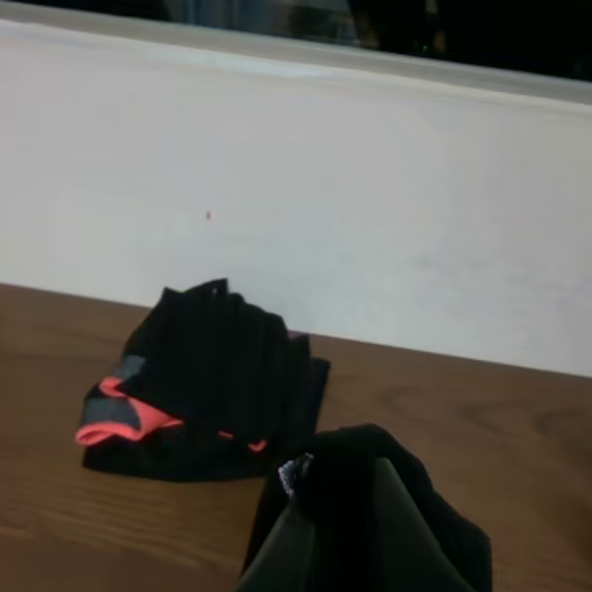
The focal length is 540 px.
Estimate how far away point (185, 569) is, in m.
0.492
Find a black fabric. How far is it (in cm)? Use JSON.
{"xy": [232, 375], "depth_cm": 55.0}
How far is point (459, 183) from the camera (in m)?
0.617
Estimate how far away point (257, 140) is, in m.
0.618
